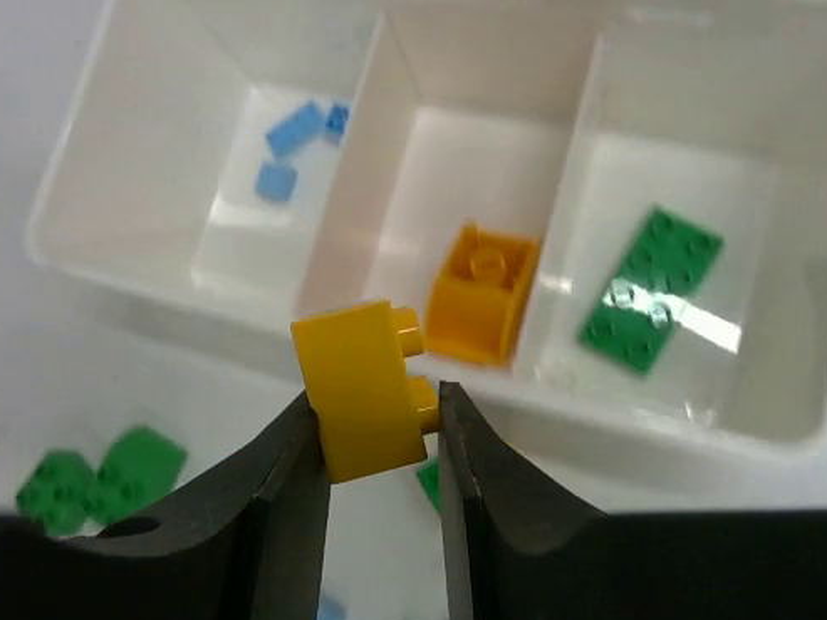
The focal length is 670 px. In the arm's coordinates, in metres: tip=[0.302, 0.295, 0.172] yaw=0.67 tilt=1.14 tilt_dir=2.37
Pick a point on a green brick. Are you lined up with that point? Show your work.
Green brick: at (54, 493)
Spot straight below the gripper: (386, 398)
Offset right in the picture ≈ -0.214 m
Offset up in the picture ≈ -0.023 m
Picture right, in the arm's axes = (cos(yaw), sin(yaw)) = (cos(0.67), sin(0.67)) = (0.784, 0.621)
Picture up, in the arm's axes = (-sin(yaw), cos(yaw)) = (-0.621, 0.784)
Move = offset right * picture right + offset up * picture up = -0.214 * (0.784, 0.621) + (-0.023) * (-0.621, 0.784) = (-0.153, -0.151) m
New position = tip + move = (0.302, 0.295) + (-0.153, -0.151) = (0.149, 0.144) m
Distance to move = sqrt((-0.153)^2 + (-0.151)^2) = 0.215 m
Lined up (within 0.02 m)? 0.215 >= 0.02, so no
